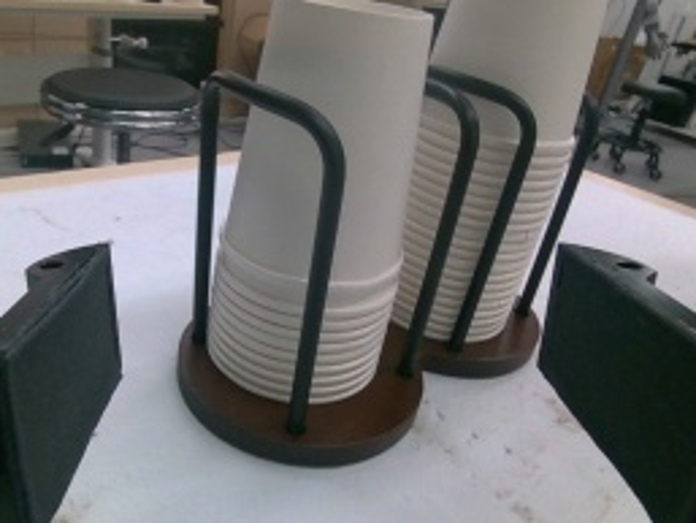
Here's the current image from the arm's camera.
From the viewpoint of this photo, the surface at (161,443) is 21.2 centimeters away.
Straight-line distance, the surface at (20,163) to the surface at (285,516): 213.1 centimeters.
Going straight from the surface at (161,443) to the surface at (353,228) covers 10.7 centimeters.
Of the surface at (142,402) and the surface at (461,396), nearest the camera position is the surface at (142,402).
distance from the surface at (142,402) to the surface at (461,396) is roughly 14.3 centimeters
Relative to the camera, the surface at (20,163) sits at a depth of 195.1 centimeters.
